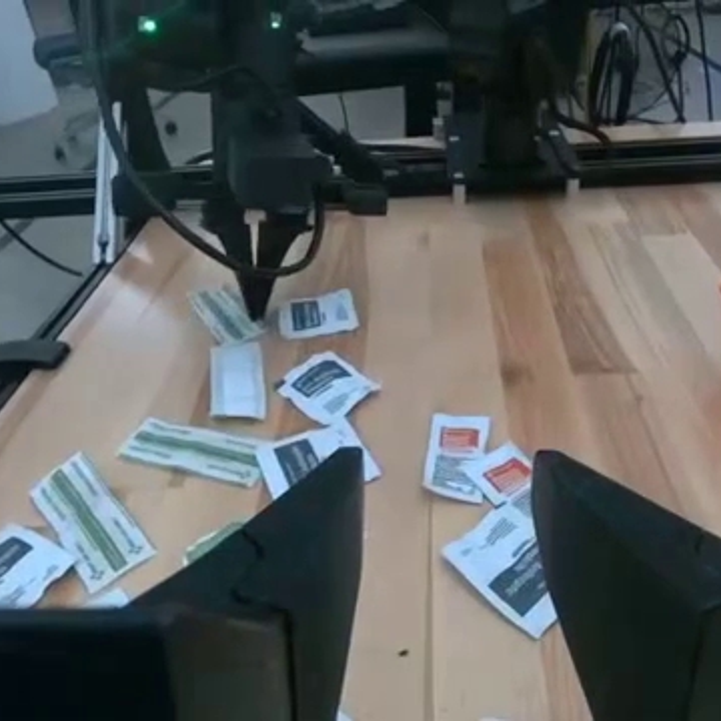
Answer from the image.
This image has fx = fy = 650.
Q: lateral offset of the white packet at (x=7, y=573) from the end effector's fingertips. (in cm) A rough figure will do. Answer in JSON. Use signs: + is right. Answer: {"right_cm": -20}
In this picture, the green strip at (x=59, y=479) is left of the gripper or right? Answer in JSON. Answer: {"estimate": "left"}
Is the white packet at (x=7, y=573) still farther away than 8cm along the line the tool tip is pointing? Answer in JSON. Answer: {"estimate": true}
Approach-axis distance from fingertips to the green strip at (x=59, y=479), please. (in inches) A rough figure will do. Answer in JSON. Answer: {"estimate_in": 8}
